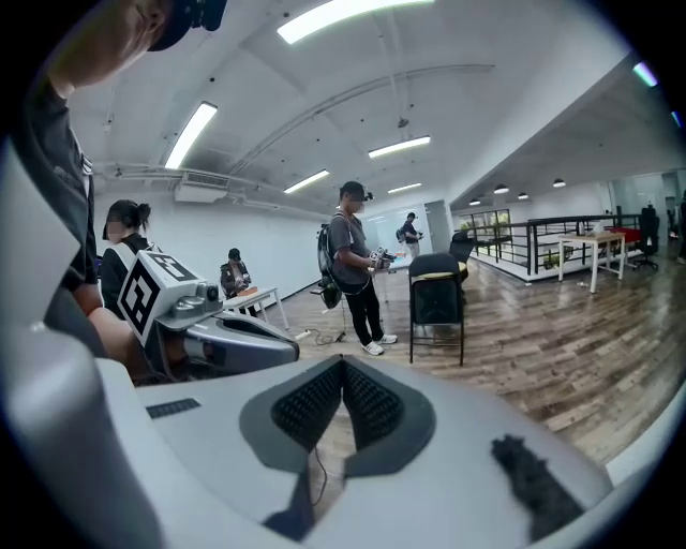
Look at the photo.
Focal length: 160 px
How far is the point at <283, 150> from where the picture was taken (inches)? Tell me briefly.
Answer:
The estimated depth of the point at <283, 150> from the camera is 113.2 inches.
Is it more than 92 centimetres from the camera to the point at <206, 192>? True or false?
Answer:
True.
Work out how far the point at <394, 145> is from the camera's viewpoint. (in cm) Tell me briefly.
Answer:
In camera coordinates, the point at <394, 145> has a depth of 244.8 centimetres.
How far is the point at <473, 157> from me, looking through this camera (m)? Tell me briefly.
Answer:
Measured from the camera, the point at <473, 157> is 2.735 metres away.
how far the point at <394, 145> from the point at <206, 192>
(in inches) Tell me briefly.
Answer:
A string stretched from the point at <394, 145> to the point at <206, 192> would measure 142.5 inches.
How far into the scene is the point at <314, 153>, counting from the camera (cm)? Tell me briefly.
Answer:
In camera coordinates, the point at <314, 153> has a depth of 329.5 centimetres.
